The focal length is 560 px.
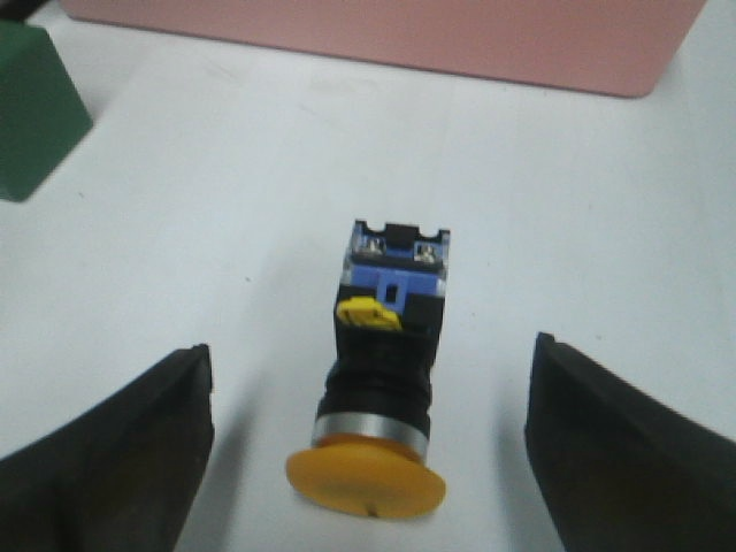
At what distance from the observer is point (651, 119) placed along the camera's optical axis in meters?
0.246

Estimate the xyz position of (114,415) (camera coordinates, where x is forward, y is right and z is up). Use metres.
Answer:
(0.082, -0.037, -0.024)

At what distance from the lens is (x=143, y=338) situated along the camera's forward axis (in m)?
0.184

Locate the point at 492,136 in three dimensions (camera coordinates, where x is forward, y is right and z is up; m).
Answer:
(0.241, 0.053, 0.049)

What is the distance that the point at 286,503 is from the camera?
15.4 cm

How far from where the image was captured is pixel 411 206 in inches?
8.59

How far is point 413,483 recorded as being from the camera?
0.125 m

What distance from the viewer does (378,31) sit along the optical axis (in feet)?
0.824

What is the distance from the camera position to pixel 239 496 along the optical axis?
0.155 m

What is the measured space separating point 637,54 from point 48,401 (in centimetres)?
24.8

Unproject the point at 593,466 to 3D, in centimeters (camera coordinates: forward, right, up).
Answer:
(8.8, 3.5, -3.4)

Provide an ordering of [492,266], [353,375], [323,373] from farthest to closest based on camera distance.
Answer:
[492,266], [323,373], [353,375]

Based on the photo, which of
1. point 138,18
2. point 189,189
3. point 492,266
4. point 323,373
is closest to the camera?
point 323,373

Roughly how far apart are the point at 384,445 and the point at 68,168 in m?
0.182

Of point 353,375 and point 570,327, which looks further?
point 570,327

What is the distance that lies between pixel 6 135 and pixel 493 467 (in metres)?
0.198

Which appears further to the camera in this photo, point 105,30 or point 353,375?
point 105,30

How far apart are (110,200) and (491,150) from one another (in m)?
0.154

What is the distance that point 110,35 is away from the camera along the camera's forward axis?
290 millimetres

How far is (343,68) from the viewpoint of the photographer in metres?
0.271

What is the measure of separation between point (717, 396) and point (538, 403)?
9.6cm

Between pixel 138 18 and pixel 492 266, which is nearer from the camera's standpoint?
pixel 492 266

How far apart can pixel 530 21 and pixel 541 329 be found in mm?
127
